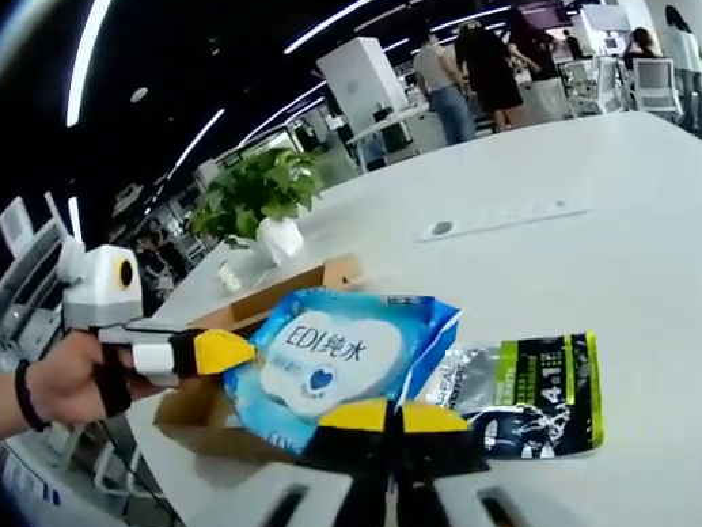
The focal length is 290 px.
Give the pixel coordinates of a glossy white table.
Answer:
(652,228)

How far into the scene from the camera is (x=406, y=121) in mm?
3019

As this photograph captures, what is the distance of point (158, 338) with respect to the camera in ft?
0.57

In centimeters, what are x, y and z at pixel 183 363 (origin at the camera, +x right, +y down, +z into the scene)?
(-12.3, 7.0, 17.3)

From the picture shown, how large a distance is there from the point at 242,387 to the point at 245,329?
20.3cm

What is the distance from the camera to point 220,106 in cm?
457.6

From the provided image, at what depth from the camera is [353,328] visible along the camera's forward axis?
6.41 inches

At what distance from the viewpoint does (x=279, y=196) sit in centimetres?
67.8

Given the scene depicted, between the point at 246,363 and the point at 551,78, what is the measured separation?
9.464 ft

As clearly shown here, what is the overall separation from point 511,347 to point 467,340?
0.163ft

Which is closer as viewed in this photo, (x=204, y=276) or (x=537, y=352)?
(x=537, y=352)

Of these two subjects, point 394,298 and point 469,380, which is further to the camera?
point 469,380

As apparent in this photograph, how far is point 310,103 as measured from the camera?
572.2 centimetres

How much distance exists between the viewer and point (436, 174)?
73.7cm

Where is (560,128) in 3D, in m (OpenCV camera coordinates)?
(0.600, -0.411, 0.611)

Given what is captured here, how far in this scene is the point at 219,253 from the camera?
1.53 metres

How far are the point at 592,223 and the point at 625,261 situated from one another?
0.308 ft

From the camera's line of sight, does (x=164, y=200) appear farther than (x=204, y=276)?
Yes

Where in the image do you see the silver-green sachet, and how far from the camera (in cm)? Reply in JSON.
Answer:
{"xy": [532, 391], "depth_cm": 18.6}
